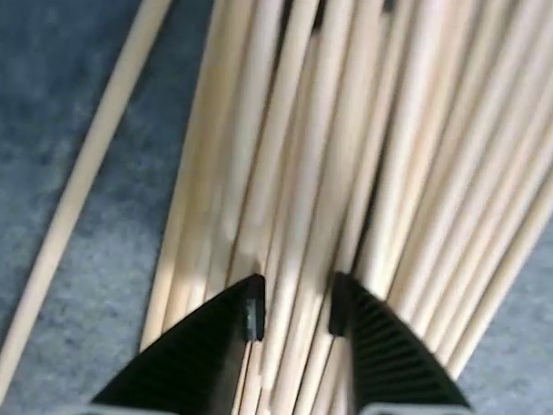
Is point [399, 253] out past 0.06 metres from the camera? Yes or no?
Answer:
yes
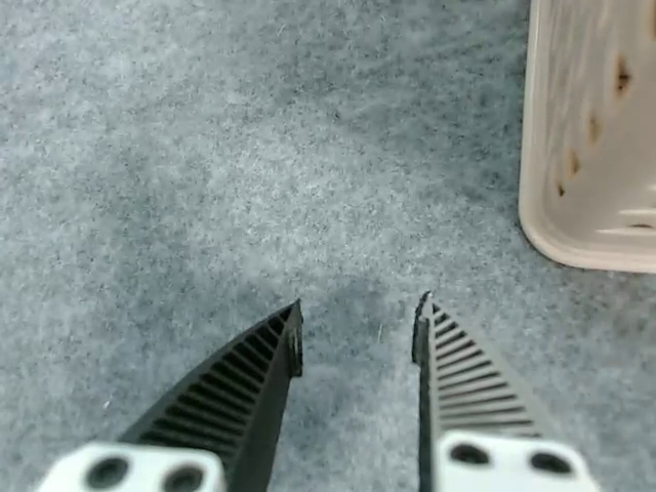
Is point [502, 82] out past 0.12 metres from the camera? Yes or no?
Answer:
yes
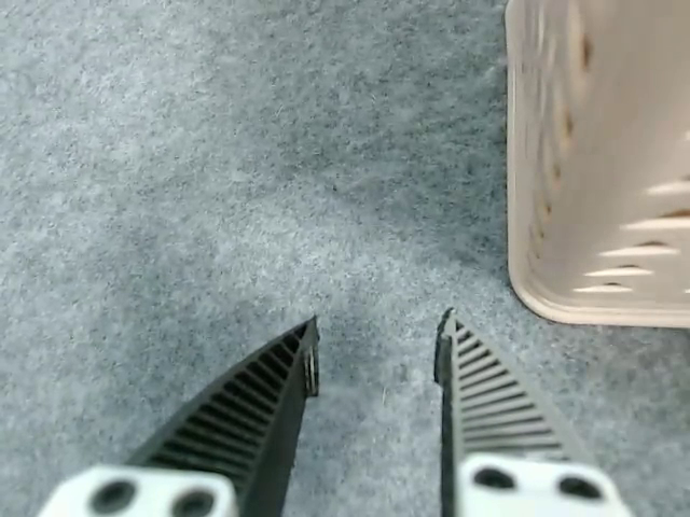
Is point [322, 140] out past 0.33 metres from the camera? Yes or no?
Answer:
no
